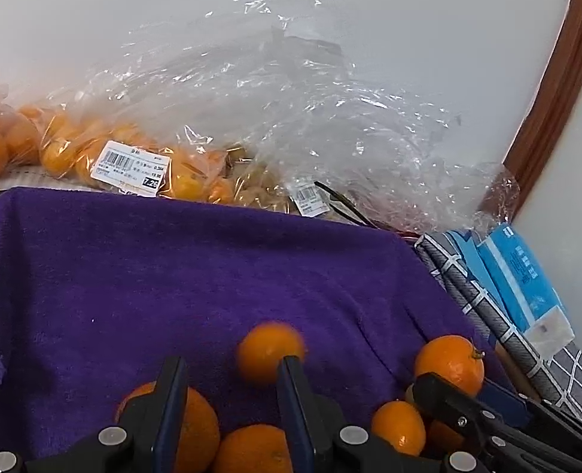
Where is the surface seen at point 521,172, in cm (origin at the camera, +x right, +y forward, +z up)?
(45.2, 60.5, 13.3)

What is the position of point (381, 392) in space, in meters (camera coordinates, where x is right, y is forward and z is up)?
(0.061, 0.214, -0.096)

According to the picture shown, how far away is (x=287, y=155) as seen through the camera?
35.2cm

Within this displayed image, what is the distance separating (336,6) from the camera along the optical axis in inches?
14.04

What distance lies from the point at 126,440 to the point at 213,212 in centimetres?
18.7

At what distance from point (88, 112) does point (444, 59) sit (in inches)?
17.91

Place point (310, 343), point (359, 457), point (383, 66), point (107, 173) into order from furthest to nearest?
point (383, 66) → point (107, 173) → point (310, 343) → point (359, 457)

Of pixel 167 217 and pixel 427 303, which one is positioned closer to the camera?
pixel 167 217

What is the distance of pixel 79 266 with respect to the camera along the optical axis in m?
0.18

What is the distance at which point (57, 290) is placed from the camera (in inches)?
6.56

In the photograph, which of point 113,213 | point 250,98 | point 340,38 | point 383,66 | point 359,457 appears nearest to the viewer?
point 359,457

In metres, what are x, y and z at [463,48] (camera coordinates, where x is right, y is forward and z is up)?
(0.262, 0.447, 0.277)

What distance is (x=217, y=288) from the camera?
0.23 m

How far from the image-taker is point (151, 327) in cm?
18.0

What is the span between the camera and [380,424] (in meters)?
0.17

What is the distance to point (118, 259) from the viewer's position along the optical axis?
203 mm

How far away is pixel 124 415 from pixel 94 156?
0.782 feet

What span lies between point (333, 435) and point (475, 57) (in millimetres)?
575

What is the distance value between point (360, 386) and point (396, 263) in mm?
136

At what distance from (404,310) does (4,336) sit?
283mm

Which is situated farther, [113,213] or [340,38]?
[340,38]

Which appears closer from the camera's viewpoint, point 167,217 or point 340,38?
point 167,217

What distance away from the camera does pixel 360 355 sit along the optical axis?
233 mm
